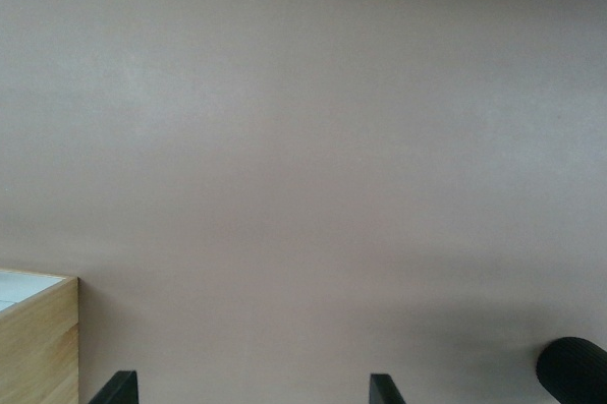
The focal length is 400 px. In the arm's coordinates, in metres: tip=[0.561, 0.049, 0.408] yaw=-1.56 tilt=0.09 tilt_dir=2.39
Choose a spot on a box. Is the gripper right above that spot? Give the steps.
Box: pixel (14, 315)
Going straight down, the gripper lands at: (290, 229)
Gap right in the picture ≈ -0.326 m
Gap up in the picture ≈ -0.082 m
Picture right, in the arm's axes = (cos(yaw), sin(yaw)) = (cos(-1.56), sin(-1.56)) = (0.011, -1.000)
Picture up, in the arm's axes = (-sin(yaw), cos(yaw)) = (1.000, 0.011)
Move = gap right × picture right + gap up × picture up = -0.326 × (0.011, -1.000) + (-0.082) × (1.000, 0.011) = (-0.086, 0.325) m
New position = tip + move = (0.561, 0.049) + (-0.086, 0.325) = (0.475, 0.374) m
Length of the move = √((-0.086)² + 0.325²) = 0.336 m
Lined up (within 0.02 m)? 0.336 ≥ 0.02, so no
